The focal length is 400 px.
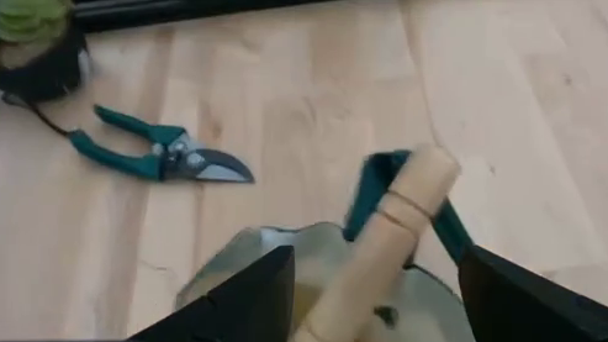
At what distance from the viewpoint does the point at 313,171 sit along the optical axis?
0.319m

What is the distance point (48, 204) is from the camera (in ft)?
1.117

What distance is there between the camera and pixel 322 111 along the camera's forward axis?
1.150ft

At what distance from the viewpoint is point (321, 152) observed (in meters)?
0.328

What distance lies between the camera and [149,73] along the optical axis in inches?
16.03

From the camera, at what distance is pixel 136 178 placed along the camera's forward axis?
34.2 centimetres

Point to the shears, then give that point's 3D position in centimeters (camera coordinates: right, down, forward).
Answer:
[162,151], at (-11.5, -1.6, 33.6)

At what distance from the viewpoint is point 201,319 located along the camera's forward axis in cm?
6.5

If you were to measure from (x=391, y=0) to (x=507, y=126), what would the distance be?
0.189 m

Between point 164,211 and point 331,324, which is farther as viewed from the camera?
point 164,211

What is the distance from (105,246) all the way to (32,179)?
0.106 meters

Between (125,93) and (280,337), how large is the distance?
367 millimetres

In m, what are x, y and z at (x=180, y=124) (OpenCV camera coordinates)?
(-0.109, -0.041, 0.366)

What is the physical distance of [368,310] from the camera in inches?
4.80

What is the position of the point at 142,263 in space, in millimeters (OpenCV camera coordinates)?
(-118, 68, 298)

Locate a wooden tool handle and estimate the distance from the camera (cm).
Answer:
[414,209], 11.9 cm

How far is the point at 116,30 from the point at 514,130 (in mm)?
414

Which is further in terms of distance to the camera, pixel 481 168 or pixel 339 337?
pixel 481 168

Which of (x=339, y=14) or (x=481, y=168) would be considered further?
(x=339, y=14)
